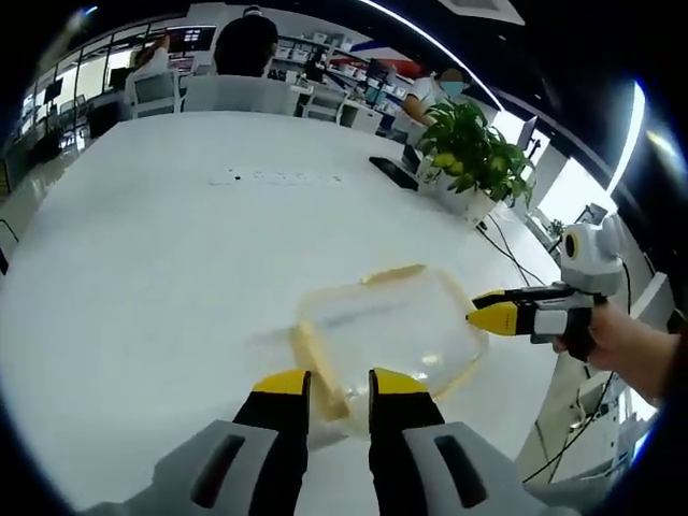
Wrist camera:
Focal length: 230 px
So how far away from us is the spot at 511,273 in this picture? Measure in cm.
50.0cm
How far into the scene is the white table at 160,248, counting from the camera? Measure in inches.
7.9in
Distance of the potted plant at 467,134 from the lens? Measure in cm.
44.8cm
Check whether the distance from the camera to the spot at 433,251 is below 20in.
Yes
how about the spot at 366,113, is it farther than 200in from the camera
No
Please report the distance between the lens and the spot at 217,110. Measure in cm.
63.6cm
